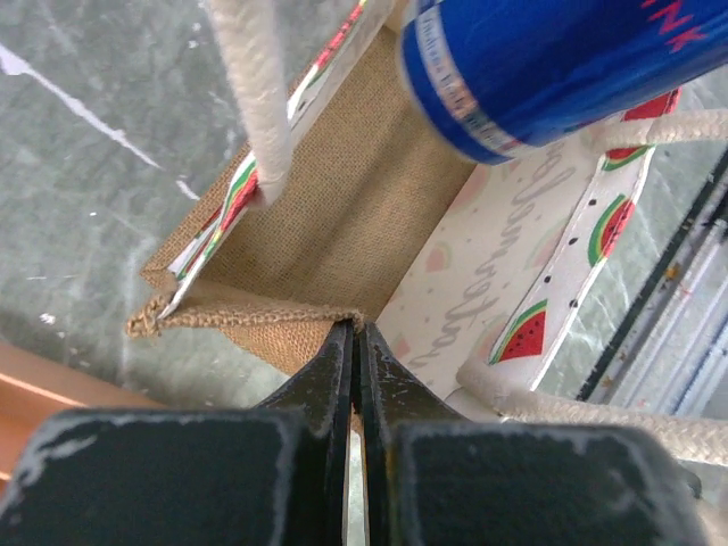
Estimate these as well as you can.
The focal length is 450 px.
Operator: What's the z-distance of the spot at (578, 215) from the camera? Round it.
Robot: 0.19 meters
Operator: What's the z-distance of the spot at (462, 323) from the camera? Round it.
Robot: 0.21 meters
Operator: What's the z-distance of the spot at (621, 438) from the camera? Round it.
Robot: 0.03 meters
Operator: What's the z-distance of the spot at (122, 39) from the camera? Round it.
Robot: 0.25 meters
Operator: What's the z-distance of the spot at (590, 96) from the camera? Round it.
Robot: 0.10 meters
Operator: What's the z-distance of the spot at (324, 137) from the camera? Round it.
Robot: 0.27 meters
